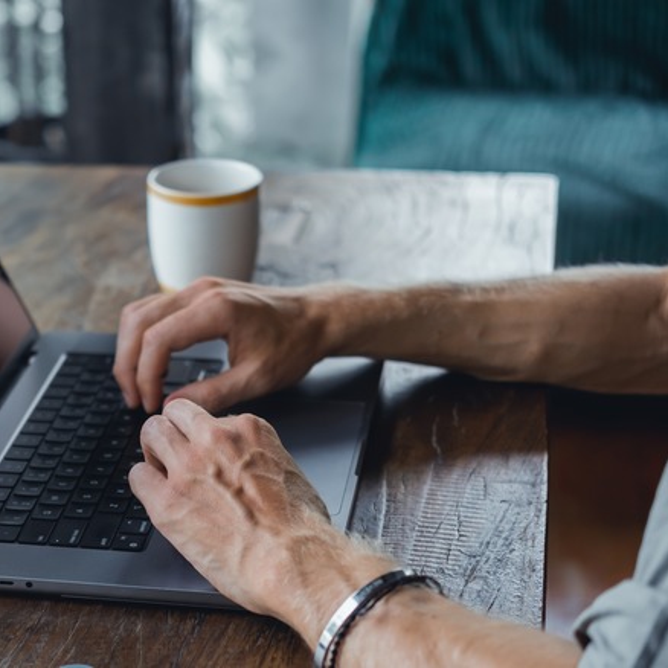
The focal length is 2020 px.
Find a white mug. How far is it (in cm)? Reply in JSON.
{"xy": [203, 220], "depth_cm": 134.9}
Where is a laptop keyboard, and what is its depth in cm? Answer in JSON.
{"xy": [75, 464], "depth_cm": 114.8}
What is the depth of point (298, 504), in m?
1.074
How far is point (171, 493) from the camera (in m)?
1.080
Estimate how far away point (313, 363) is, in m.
1.243
